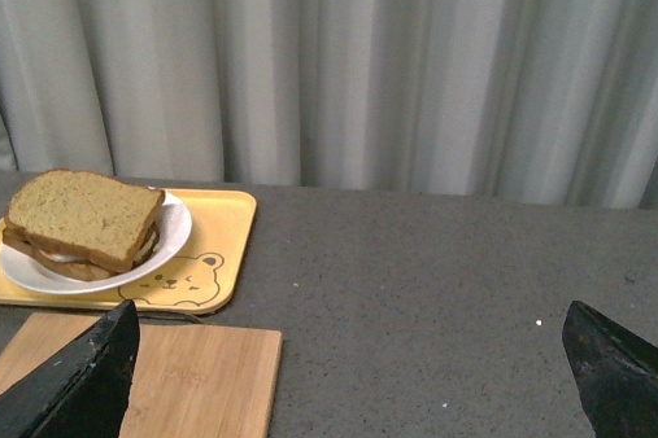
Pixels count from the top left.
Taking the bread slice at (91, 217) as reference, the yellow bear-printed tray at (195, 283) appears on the right side in the photo.
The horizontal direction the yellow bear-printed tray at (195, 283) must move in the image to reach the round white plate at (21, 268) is left.
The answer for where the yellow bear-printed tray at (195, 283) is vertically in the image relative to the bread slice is down.
